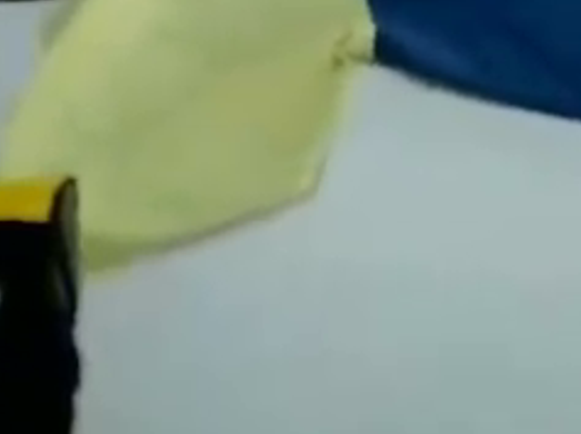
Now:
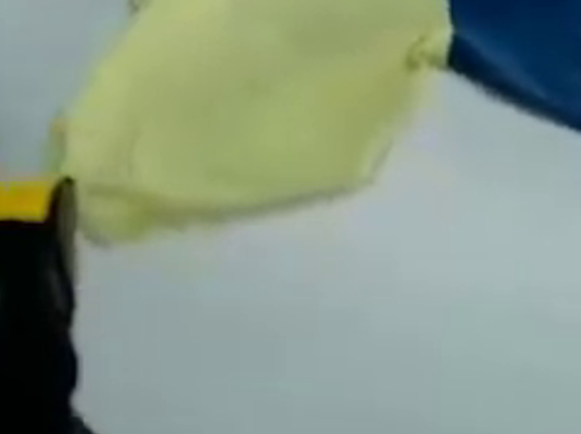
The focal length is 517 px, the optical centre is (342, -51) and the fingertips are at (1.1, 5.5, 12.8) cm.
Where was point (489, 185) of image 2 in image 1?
[436, 174]
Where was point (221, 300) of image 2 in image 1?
[189, 328]
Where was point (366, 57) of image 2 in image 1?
[292, 61]
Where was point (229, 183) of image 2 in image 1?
[173, 209]
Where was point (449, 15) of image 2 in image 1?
[369, 10]
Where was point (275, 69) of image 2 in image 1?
[202, 84]
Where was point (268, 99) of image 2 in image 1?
[200, 116]
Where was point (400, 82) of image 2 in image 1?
[329, 81]
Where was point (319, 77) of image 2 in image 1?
[247, 88]
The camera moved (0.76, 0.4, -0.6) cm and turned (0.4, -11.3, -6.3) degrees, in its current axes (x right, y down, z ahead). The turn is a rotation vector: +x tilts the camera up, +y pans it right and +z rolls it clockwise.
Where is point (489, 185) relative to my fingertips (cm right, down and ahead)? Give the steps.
In image 1: (436, 174)
Lens distortion: too large to triangulate
Estimated depth ≈ 24.4 cm
Right of the camera ≈ 7.7 cm
Down from the camera ≈ 12.4 cm
From the fingertips = (right, down, depth) − fingertips = (7.7, 12.4, 24.4) − (1.1, 5.5, 12.8) = (6.6, 6.9, 11.6) cm
Would closing now pinch that exact spot? no
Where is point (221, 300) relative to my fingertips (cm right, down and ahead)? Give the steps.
In image 1: (189, 328)
Lens distortion: too large to triangulate
Estimated depth ≈ 22.1 cm
Right of the camera ≈ -6.3 cm
Down from the camera ≈ 18.4 cm
From the fingertips = (right, down, depth) − fingertips = (-6.3, 18.4, 22.1) − (1.1, 5.5, 12.8) = (-7.4, 12.9, 9.3) cm
Would closing now pinch that exact spot? no
